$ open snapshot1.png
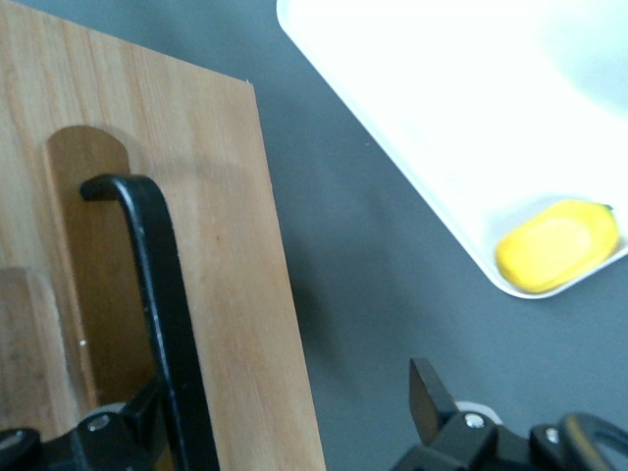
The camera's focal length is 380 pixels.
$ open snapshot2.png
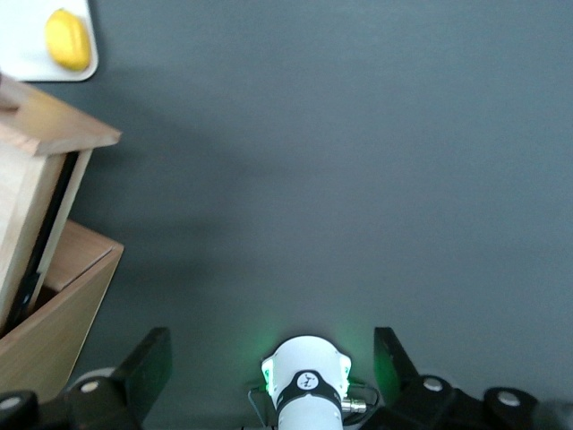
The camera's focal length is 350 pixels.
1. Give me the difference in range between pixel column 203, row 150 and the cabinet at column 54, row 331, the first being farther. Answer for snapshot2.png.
11.3 centimeters
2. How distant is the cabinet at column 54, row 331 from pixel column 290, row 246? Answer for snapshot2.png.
40.5 centimeters
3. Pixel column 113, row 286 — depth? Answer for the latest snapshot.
69.6 centimeters
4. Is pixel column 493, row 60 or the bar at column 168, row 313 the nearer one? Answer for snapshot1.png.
The bar at column 168, row 313
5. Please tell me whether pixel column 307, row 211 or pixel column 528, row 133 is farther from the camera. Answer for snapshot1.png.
Pixel column 307, row 211
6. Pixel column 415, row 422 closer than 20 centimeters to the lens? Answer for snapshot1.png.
Yes
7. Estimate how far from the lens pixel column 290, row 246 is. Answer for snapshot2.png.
68.0 centimeters
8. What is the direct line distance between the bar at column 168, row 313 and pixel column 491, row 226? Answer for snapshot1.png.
28.3 centimeters
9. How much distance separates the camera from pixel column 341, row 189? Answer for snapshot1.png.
39.8 centimeters
